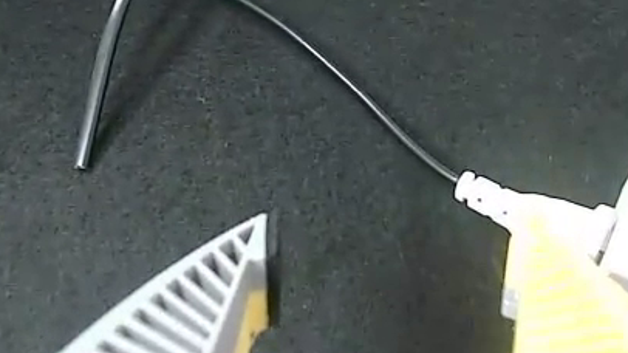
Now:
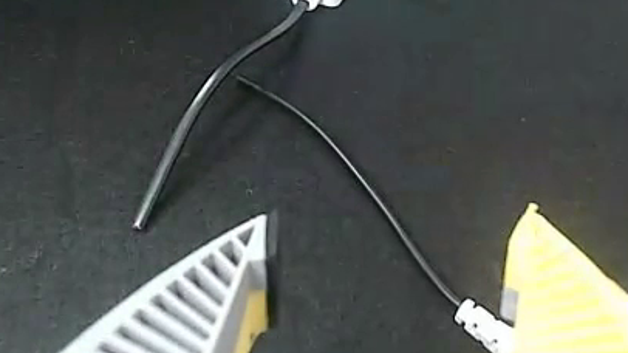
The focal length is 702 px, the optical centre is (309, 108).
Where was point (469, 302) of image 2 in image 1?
[468, 175]
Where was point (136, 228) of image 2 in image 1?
[80, 168]
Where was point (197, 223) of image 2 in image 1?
[147, 149]
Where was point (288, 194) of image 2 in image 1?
[245, 94]
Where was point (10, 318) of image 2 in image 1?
out of view
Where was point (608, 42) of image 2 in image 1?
out of view
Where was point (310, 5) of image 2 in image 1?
out of view
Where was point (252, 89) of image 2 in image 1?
out of view
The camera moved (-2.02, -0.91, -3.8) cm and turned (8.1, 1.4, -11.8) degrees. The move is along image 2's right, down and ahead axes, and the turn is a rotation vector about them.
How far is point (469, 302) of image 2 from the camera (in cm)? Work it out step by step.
In image 1: (468, 175)
Lens distortion: small
Without the rotation = (468, 175) rotated by (-8.1, -1.4, 11.8) degrees = (426, 306)
Disparity in x = 426 − 469 = -43 px
Pixels from centre = 426 − 309 = 117 px
Depth = (focal length × move right − pixels from centre × move ahead) ÷ disparity = (702 × (-2.02) − 117 × (-3.8)) ÷ (-43) = (-1418.04 − (-444.6)) ÷ (-43) = -973.44 ÷ (-43) = 22.6 cm
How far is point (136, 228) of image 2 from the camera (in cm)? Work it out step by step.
In image 1: (80, 168)
Lens distortion: small
Without the rotation = (80, 168) rotated by (-8.1, -1.4, 11.8) degrees = (39, 218)
Disparity in x = 39 − 136 = -97 px
Pixels from centre = 39 − 309 = -270 px
Depth = (focal length × move right − pixels from centre × move ahead) ÷ disparity = (702 × (-2.02) − (-270) × (-3.8)) ÷ (-97) = (-1418.04 − 1026) ÷ (-97) = -2444.04 ÷ (-97) = 25.2 cm
